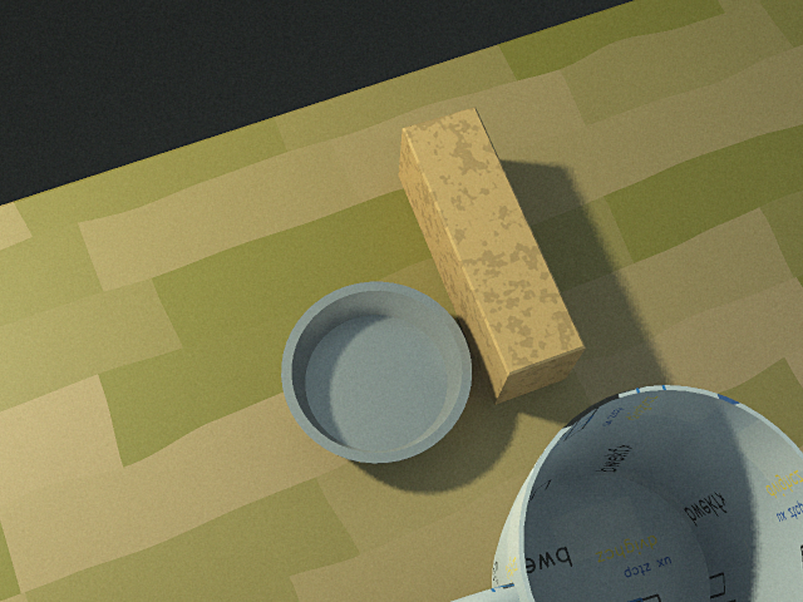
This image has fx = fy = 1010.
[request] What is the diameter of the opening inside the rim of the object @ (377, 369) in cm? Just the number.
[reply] 5.8
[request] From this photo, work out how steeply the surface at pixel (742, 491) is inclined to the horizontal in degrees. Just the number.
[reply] 87
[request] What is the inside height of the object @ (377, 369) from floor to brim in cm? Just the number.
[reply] 1.4
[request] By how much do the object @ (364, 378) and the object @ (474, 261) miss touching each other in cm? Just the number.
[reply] 0.4
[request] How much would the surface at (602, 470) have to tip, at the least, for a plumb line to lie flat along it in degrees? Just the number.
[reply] 7
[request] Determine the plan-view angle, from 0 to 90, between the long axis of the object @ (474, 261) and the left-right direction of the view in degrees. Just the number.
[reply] 69
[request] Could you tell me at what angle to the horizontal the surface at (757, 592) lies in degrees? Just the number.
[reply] 86
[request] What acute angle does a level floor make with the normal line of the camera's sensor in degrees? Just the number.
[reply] 68
